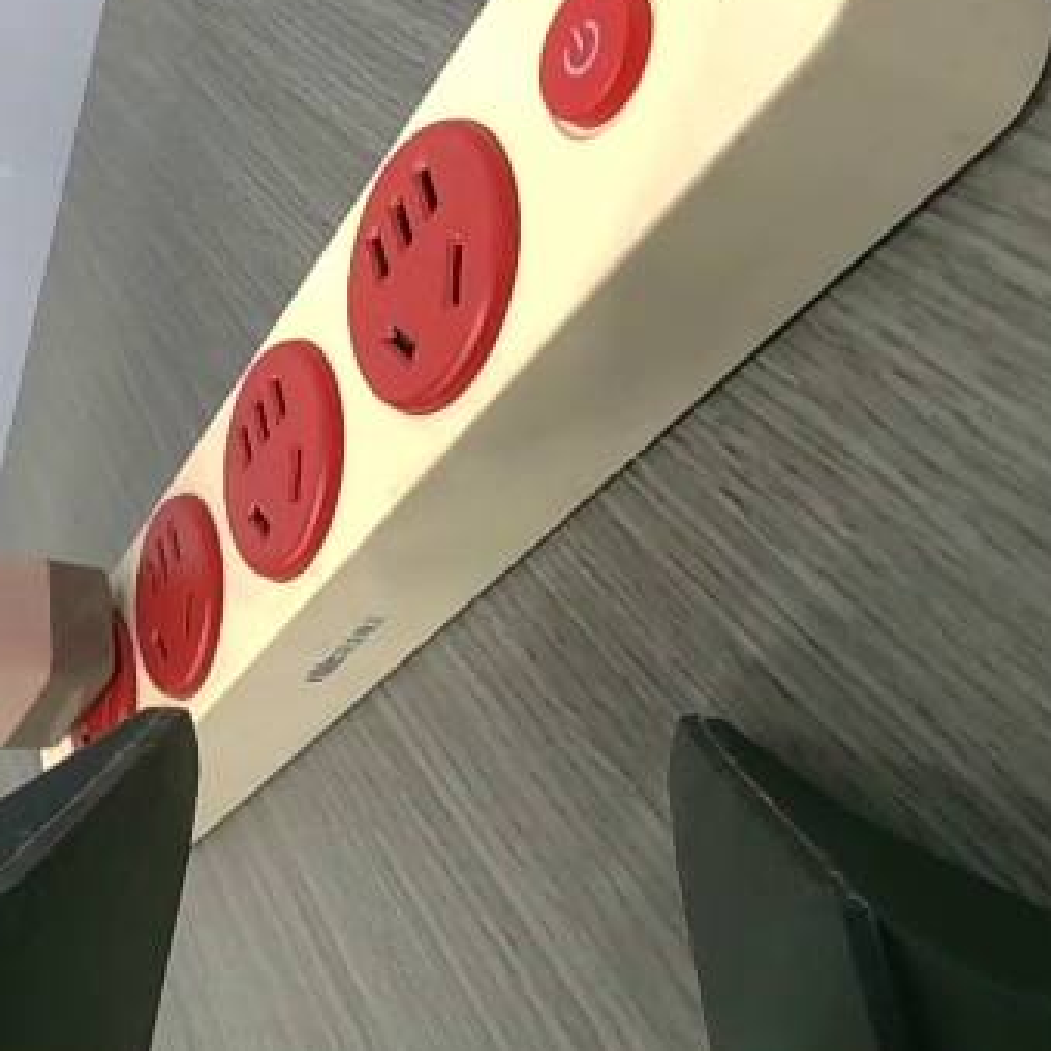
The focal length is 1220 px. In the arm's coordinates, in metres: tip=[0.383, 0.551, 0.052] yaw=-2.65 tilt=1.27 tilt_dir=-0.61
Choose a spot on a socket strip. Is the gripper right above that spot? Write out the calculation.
Socket strip: at (851, 10)
Where the gripper would land: (601, 747)
Error right in the picture ≈ 0.067 m
Error up in the picture ≈ 0.061 m
Picture right, in the arm's axes = (cos(yaw), sin(yaw)) = (cos(-2.65), sin(-2.65)) = (-0.882, -0.472)
Picture up, in the arm's axes = (-sin(yaw), cos(yaw)) = (0.472, -0.882)
Move = error right × picture right + error up × picture up = 0.067 × (-0.882, -0.472) + 0.061 × (0.472, -0.882) = (-0.030, -0.085) m
New position = tip + move = (0.383, 0.551) + (-0.030, -0.085) = (0.353, 0.466) m
Distance to move = √((-0.030)² + (-0.085)²) = 0.090 m
Lined up (within 0.02 m)? 0.090 ≥ 0.02, so no
